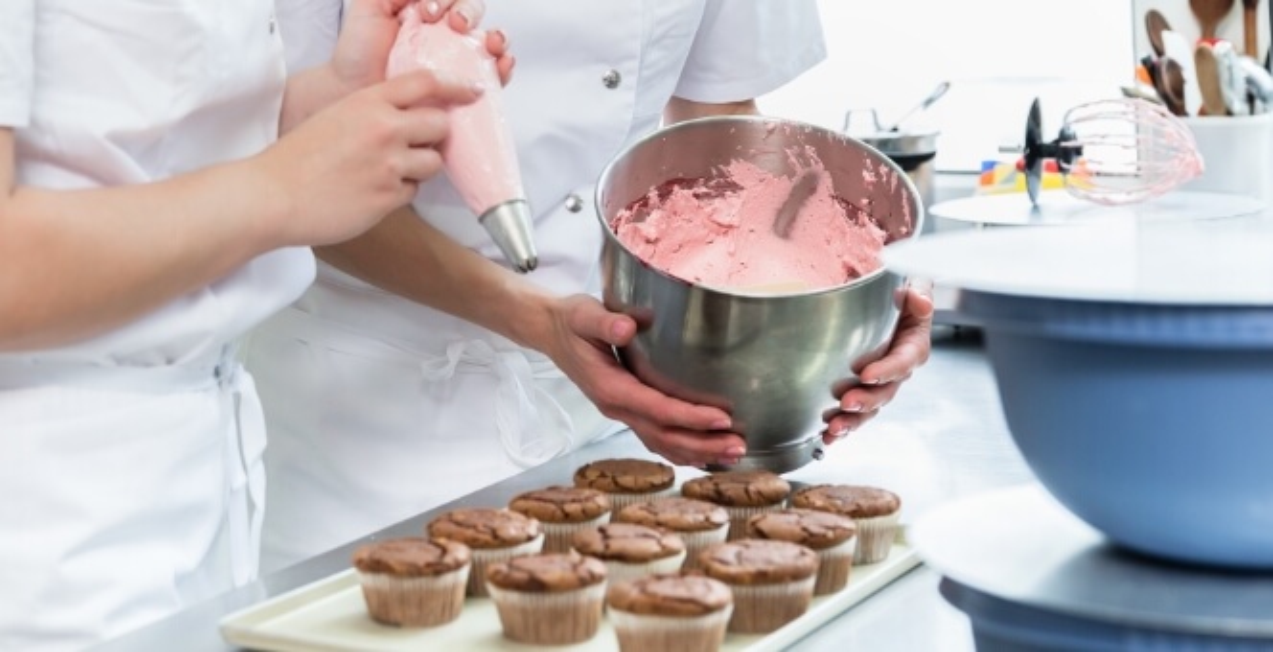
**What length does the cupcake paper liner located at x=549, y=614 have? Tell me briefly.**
It comes to about 0.06 meters.

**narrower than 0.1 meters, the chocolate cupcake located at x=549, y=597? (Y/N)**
Y

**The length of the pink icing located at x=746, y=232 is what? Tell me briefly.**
0.21 meters or so.

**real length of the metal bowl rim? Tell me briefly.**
About 0.23 meters, I think.

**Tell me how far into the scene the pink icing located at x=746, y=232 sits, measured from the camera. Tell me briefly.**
That's 2.06 meters.

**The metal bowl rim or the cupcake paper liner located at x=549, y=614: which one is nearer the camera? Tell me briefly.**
It looks like the cupcake paper liner is nearer.

